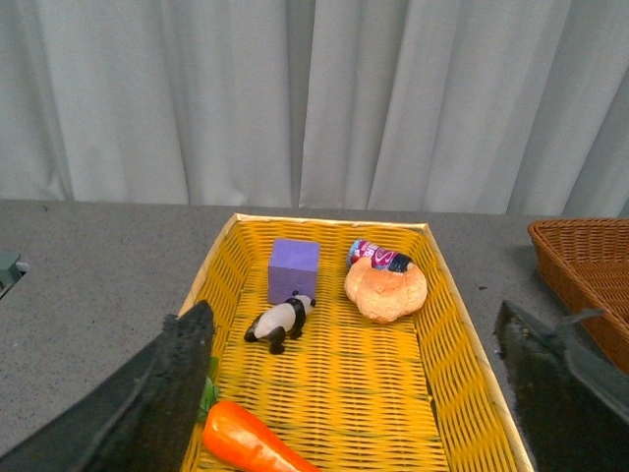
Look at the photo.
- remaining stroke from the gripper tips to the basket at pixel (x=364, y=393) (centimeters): 18.4
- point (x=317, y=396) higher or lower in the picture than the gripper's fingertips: lower
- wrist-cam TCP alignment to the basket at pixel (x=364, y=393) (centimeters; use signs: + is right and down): (+4.0, +26.0)
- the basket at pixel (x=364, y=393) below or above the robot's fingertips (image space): below
